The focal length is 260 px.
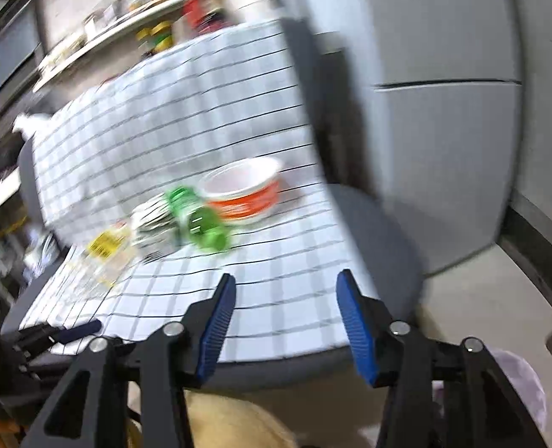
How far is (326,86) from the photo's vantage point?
0.424 metres

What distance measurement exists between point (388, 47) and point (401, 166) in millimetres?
243

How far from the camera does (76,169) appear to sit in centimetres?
43.4

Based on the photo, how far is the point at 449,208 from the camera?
56.7 cm

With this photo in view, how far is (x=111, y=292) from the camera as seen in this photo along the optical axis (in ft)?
1.123

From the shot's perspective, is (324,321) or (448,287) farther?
(448,287)

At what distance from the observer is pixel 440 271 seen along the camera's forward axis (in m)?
0.714

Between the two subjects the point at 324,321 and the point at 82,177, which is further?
the point at 82,177

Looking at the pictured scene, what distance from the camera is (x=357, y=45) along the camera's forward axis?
40.3 cm

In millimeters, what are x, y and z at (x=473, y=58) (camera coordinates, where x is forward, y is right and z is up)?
(353, 420, 352)

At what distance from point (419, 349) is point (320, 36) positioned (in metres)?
0.561

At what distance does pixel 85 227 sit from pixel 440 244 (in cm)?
93.3

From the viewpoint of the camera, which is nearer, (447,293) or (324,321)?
(324,321)

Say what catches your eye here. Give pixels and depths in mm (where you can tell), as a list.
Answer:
- yellow label [105,246]: 429 mm
- green bottle [199,219]: 373 mm
- dark-striped wrapper [150,223]: 389 mm
- red-and-white bowl [243,189]

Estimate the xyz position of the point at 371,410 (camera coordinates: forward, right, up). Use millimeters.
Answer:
(470, 220, -444)

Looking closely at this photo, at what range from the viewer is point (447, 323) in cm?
58.3

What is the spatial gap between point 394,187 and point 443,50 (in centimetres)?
31.8

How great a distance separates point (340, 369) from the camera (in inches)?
7.97
